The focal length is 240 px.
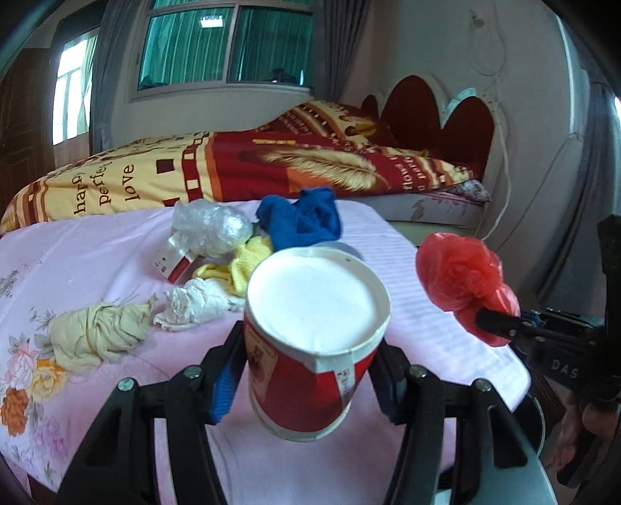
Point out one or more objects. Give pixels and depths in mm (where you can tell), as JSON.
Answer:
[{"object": "blue towel", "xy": [301, 220], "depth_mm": 264}, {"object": "small red-and-white box", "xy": [173, 264], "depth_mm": 235}, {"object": "yellow cloth", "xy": [243, 264], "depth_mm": 216}, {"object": "cream rag", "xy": [97, 336]}, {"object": "crumpled white wad", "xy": [194, 305], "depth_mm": 194}, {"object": "pink cloth", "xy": [97, 256]}]

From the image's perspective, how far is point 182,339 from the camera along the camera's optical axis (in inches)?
7.61

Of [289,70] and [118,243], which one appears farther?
[289,70]

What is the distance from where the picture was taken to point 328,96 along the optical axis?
1607mm

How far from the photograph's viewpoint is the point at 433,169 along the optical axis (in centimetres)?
67.5

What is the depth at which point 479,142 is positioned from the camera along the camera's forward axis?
735 millimetres

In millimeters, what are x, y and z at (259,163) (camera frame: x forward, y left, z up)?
(513, 103, 237)

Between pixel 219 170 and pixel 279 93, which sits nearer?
pixel 219 170

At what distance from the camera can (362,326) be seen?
0.076 m

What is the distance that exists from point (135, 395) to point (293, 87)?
7.065 ft

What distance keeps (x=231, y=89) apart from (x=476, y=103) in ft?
5.544

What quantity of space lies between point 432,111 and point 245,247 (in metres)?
1.354

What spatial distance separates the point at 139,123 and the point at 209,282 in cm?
202.5

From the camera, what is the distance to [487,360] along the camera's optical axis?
185 millimetres

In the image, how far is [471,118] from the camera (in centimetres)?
73.8

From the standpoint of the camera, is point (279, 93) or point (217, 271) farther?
point (279, 93)

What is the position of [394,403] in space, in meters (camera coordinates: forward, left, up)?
(0.064, -0.030, -0.045)

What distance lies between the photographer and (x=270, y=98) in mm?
1553
